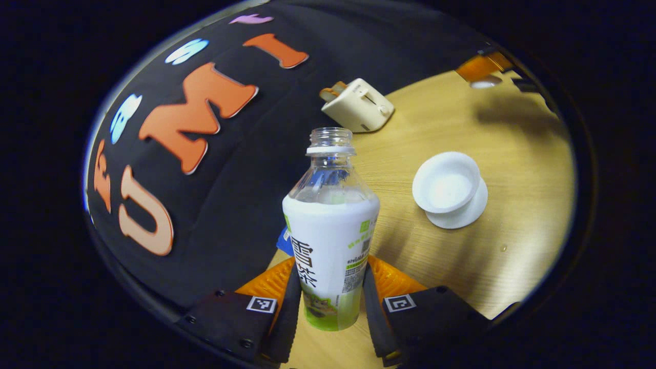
The point at column 310, row 70 is at a depth of 39.5 centimeters.
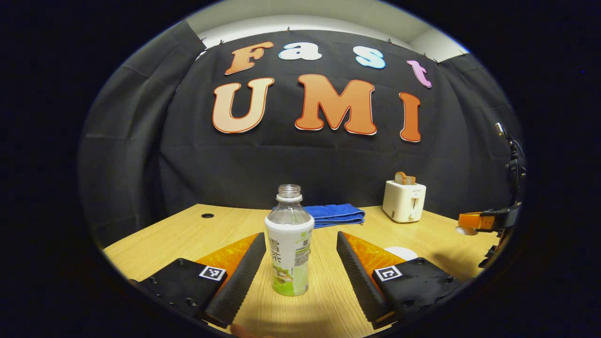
The point at column 235, row 157 is at a depth of 60.6 centimeters.
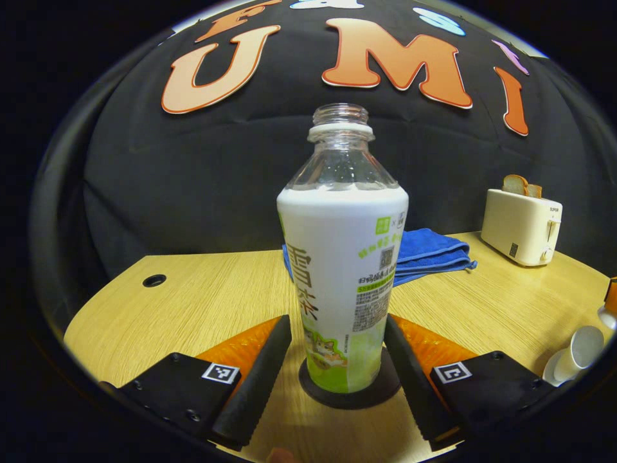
The point at column 355, row 108 is at a depth of 7.4 centimeters.
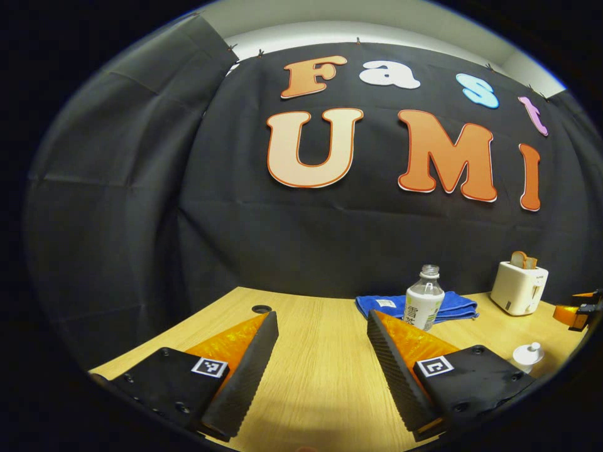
The point at column 305, row 123 is at a depth of 59.2 centimeters.
